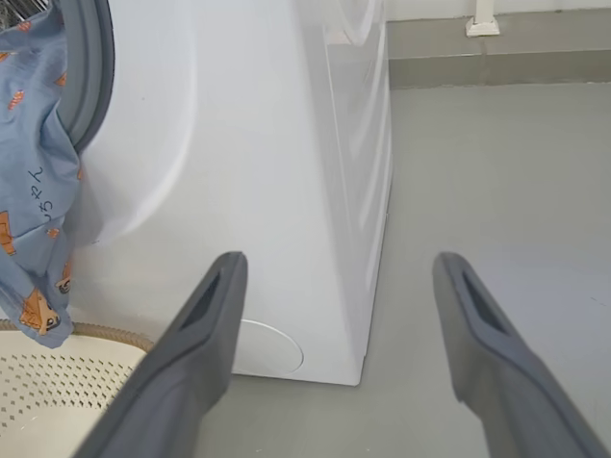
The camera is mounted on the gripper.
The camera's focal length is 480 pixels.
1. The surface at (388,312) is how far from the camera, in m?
0.588 metres
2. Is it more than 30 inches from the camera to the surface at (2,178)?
no
